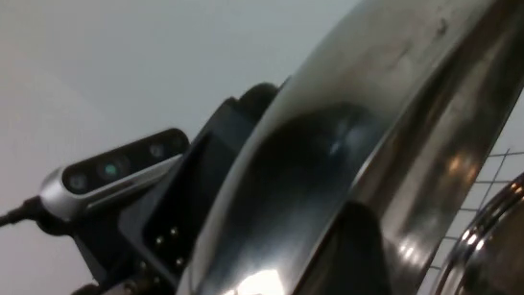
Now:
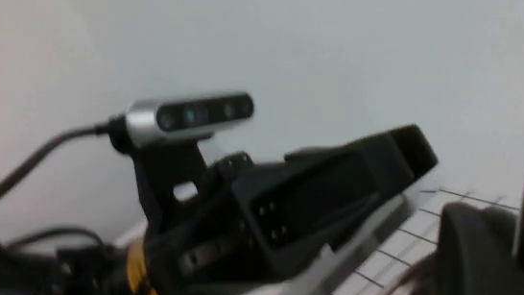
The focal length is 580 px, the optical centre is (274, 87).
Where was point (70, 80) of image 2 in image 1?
hidden
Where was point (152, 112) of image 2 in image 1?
moved
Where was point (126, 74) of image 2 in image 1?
hidden
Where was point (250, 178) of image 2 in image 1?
moved
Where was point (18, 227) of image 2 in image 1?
out of view
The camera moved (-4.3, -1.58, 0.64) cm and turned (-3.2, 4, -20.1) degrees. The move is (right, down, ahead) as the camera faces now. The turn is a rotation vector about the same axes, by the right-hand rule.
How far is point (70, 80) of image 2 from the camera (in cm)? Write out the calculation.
In image 1: hidden, so can't triangulate
Depth ~ 111.3 cm
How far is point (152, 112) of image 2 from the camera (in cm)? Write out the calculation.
In image 1: it moved, so can't triangulate
Depth ~ 30.7 cm
